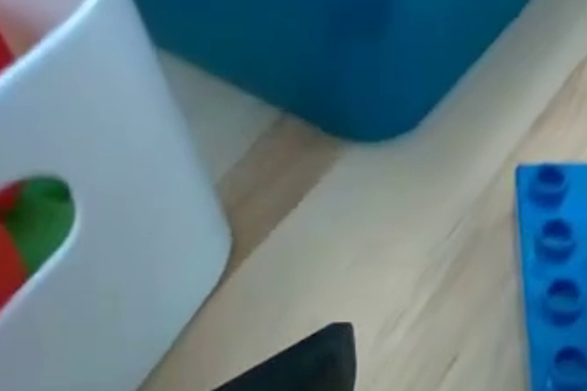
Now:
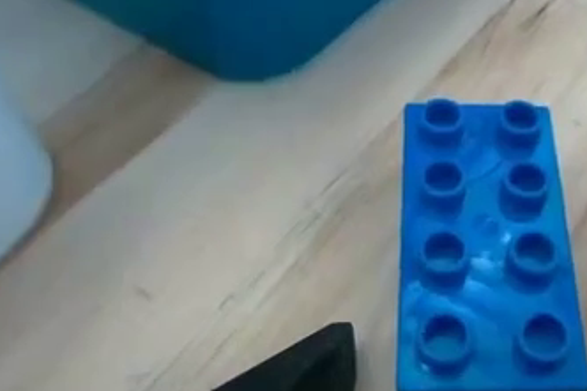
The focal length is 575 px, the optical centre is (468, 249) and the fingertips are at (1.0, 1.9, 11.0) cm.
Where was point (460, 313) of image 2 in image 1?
[581, 345]
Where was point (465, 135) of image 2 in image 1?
[570, 193]
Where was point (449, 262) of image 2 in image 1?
[569, 304]
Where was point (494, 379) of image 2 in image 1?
out of view
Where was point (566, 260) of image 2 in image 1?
out of view
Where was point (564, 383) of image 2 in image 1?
out of view
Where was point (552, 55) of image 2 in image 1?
out of view
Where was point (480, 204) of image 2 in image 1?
out of view
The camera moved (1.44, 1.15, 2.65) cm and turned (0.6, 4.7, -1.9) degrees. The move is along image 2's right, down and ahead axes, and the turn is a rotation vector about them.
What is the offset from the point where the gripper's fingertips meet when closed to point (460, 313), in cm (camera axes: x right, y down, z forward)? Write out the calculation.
Same point in image 1: (581, 345)
Lens distortion: small
Corrected for the turn = (581, 345) rotated by (-0.6, -4.7, 1.9) degrees = (530, 353)
Parallax in x = 530 - 460 = 70 px
Pixels from centre = 530 - 468 = 62 px
Depth = (focal length * move right - pixels from centre * move ahead) / parallax = (575 * 1.44 - 62 * 2.65) / 70 = (828 - 164.3) / 70 = 663.7 / 70 = 9.5 cm
Right of the camera = (x - centre x) * depth / focal length = (460 - 468) * 9.5 / 575 = -0.1 cm
Down from the camera = (y - centre y) * depth / focal length = (313 - 249) * 9.5 / 575 = 1.1 cm
Offset = (right, down, depth) - fingertips = (-0.1, 1.1, 9.5) - (1.0, 1.9, 11.0) = (-1.1, -0.8, -1.5) cm
If I closed now, would that point be between the fingertips? maybe
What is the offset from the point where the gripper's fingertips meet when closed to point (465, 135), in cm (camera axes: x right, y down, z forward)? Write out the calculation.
Same point in image 1: (570, 193)
Lens distortion: small
Corrected for the turn = (570, 193) rotated by (-0.6, -4.7, 1.9) degrees = (524, 202)
Parallax in y = 202 - 135 = 67 px
Pixels from centre = 202 - 249 = -47 px
Depth = (focal length * move down - pixels from centre * move ahead) / parallax = (575 * 1.15 - (-47) * 2.65) / 67 = (661.25 - (-124.55)) / 67 = 785.8 / 67 = 11.7 cm
Right of the camera = (x - centre x) * depth / focal length = (465 - 468) * 11.7 / 575 = -0.1 cm
Down from the camera = (y - centre y) * depth / focal length = (135 - 249) * 11.7 / 575 = -2.3 cm
Offset = (right, down, depth) - fingertips = (-0.1, -2.3, 11.7) - (1.0, 1.9, 11.0) = (-1.1, -4.2, 0.7) cm
If I closed now, would that point be between the fingertips? no
